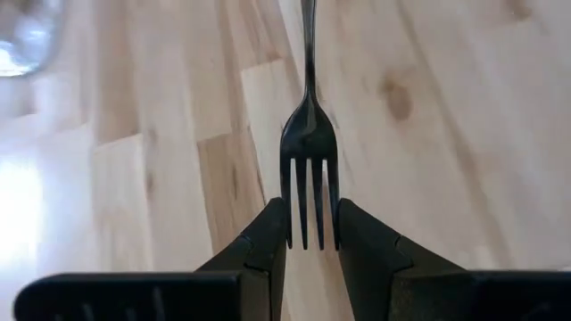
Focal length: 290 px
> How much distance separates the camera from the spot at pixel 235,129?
9 in.
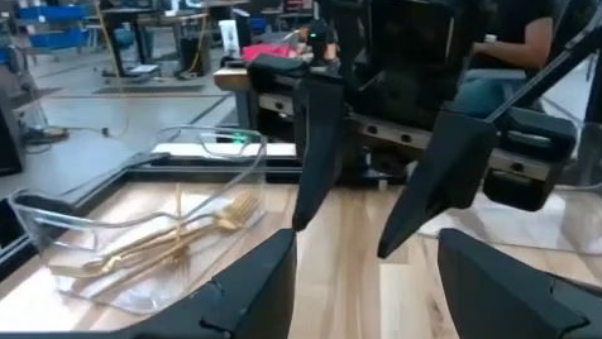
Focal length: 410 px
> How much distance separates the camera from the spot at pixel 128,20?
203 in.
